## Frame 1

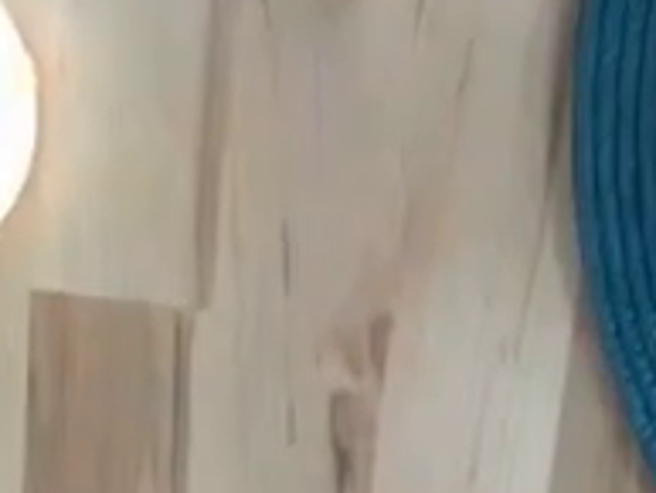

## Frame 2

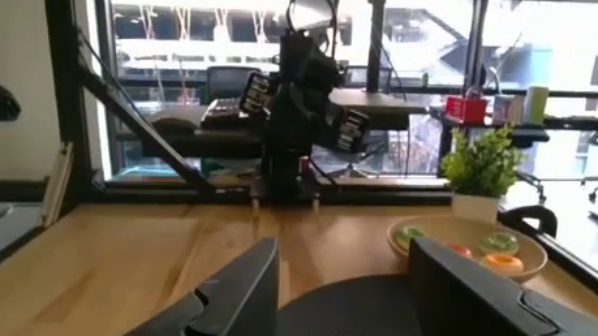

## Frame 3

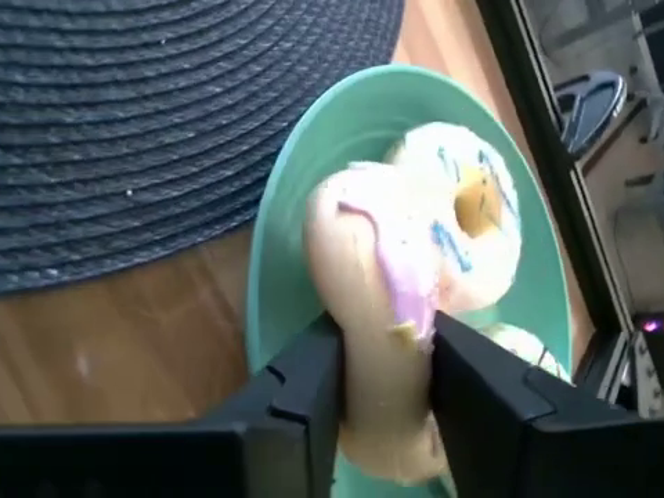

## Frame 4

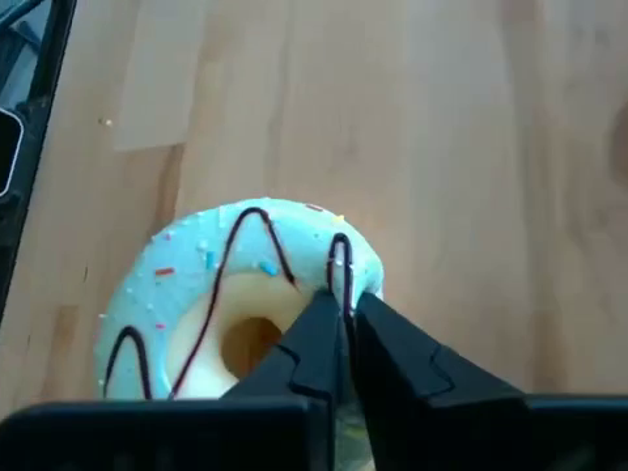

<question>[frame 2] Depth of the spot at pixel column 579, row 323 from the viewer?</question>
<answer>6.0 centimeters</answer>
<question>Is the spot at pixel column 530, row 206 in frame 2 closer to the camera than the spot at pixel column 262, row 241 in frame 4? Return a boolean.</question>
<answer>False</answer>
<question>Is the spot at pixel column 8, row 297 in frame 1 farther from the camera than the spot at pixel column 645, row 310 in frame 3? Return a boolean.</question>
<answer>False</answer>
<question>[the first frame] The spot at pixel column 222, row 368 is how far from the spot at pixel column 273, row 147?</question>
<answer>5.6 centimeters</answer>
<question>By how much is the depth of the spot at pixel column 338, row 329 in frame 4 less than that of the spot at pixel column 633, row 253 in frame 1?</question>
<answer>17.4 centimeters</answer>
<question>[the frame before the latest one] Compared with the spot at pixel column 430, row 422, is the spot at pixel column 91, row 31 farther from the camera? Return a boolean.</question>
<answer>True</answer>
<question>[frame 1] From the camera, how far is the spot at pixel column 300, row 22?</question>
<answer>27.1 centimeters</answer>
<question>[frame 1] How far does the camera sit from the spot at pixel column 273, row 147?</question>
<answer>27.5 centimeters</answer>
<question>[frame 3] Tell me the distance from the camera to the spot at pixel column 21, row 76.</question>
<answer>11.9 centimeters</answer>
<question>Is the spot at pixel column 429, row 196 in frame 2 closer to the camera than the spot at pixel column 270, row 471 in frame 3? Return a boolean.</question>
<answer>False</answer>
